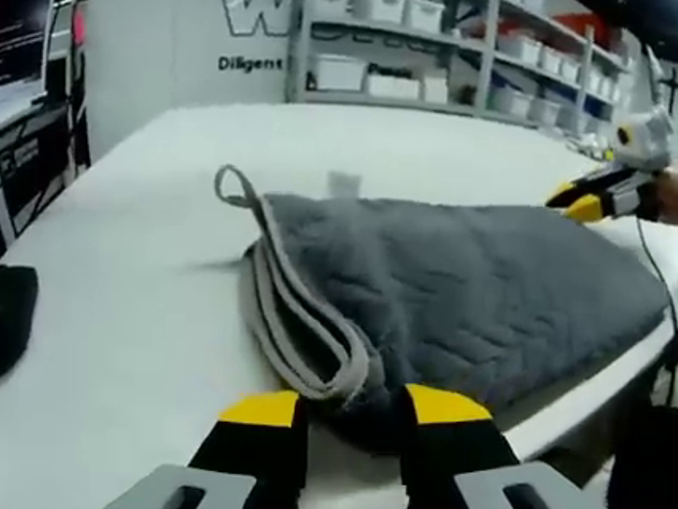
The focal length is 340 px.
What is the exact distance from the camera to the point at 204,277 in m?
0.224

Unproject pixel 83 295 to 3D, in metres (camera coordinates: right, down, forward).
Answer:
(-0.183, 0.031, 0.189)

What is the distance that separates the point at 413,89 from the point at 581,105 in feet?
7.160

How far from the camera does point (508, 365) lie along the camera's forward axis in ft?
0.498

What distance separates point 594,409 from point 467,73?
3756mm

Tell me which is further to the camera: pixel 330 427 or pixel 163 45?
pixel 163 45

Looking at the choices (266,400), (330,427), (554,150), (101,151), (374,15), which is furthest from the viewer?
(101,151)

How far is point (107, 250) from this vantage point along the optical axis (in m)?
0.241

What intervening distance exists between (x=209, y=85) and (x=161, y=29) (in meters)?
0.713

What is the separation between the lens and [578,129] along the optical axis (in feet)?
10.017

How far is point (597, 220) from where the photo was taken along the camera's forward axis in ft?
1.001

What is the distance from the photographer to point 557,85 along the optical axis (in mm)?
3272

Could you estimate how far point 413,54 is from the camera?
2852 mm

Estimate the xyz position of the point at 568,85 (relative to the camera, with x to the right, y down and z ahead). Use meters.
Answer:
(2.592, -1.899, 2.800)

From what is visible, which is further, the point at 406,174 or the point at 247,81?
the point at 247,81

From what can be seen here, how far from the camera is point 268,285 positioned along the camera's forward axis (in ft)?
0.635

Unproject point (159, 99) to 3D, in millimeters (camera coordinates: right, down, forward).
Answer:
(-1573, -1325, 2411)

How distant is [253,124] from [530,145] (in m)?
0.843

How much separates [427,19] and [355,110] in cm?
174.8

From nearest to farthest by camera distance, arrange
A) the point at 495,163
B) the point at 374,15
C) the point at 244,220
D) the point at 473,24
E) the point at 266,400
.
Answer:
the point at 266,400 → the point at 244,220 → the point at 495,163 → the point at 374,15 → the point at 473,24

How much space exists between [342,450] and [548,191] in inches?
21.02

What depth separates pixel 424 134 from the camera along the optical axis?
79.2 cm

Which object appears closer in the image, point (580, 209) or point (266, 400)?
point (266, 400)
